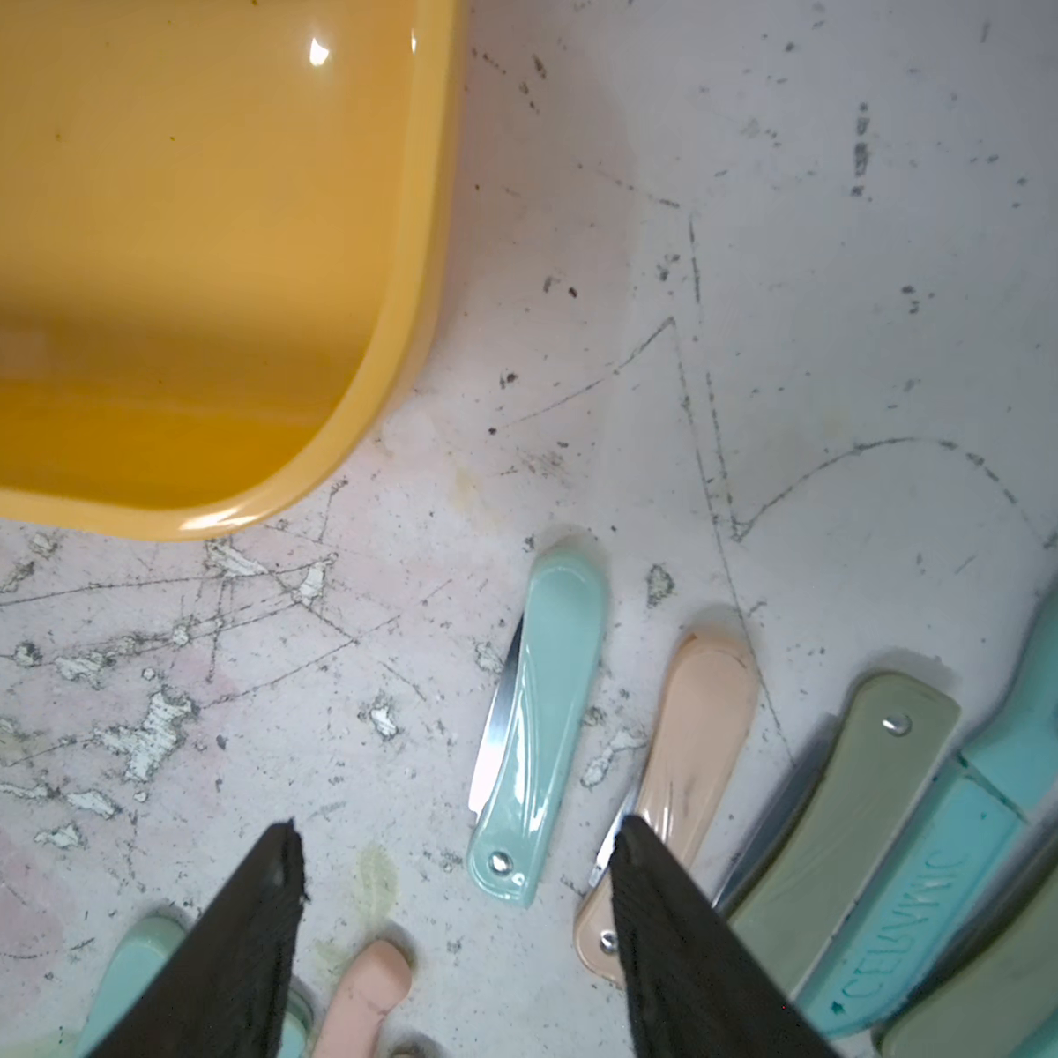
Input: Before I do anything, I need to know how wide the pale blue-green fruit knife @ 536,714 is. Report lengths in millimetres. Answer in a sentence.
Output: The pale blue-green fruit knife @ 536,714 is roughly 25 mm across.
